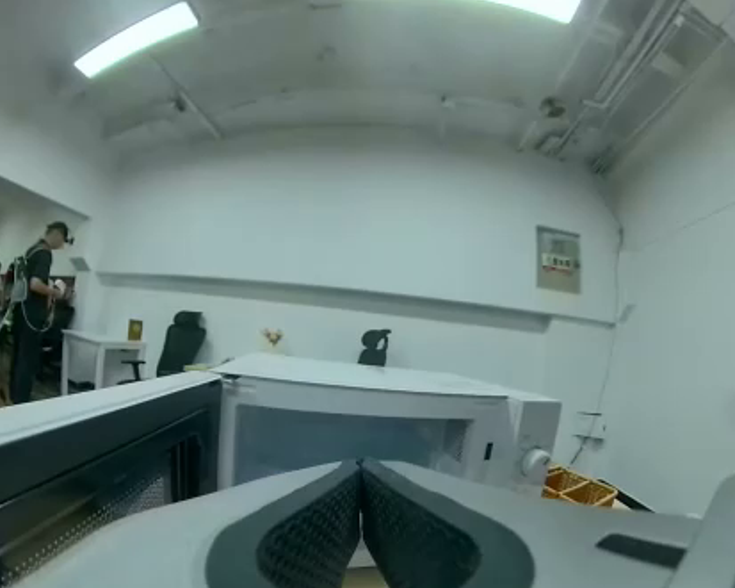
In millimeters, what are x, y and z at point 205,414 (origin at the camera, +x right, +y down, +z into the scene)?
(-133, 97, 185)

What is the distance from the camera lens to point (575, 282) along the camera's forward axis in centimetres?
202.4

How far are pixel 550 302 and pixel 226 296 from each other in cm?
278.4

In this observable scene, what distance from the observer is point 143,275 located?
229.8 centimetres

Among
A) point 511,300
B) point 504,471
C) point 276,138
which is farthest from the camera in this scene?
point 276,138

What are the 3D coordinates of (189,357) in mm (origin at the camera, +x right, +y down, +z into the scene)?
(-1554, 524, 2022)

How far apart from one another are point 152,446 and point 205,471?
8.0cm

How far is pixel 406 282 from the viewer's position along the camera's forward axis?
210.5 cm

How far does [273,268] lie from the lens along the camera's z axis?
2191mm

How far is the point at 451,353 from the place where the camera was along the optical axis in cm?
206.5

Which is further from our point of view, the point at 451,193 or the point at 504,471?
the point at 451,193

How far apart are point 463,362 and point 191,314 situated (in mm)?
2411

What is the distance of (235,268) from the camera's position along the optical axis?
2213mm

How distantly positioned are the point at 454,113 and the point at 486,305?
1654mm

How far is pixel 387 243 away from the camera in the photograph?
216.4 cm

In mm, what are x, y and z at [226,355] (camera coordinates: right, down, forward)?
(-1245, 527, 2153)

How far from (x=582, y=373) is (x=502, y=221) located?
1.455 m

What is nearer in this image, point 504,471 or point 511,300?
point 504,471

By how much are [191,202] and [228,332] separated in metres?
1.395

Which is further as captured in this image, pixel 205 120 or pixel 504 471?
pixel 205 120

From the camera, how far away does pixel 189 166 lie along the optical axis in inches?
96.00

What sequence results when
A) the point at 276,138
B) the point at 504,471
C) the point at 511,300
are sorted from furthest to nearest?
the point at 276,138, the point at 511,300, the point at 504,471

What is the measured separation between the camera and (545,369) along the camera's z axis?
1.958m
